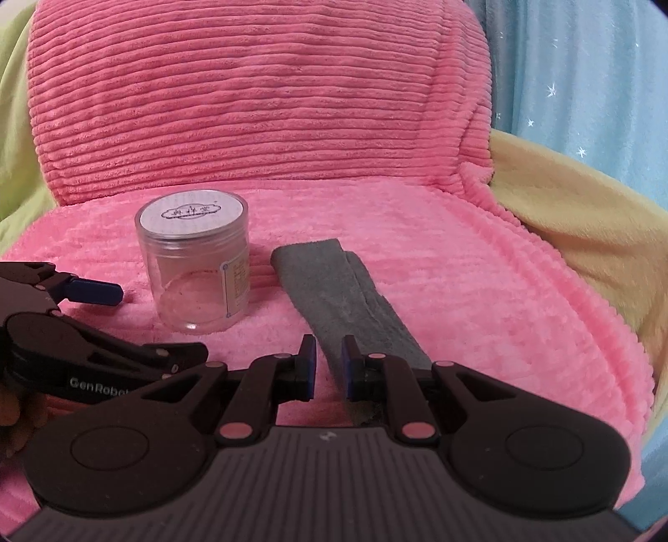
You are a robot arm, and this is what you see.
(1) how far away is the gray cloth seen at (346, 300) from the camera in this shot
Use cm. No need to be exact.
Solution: 23 cm
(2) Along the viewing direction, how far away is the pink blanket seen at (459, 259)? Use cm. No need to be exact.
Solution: 34 cm
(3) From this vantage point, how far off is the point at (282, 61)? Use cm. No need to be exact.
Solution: 40 cm
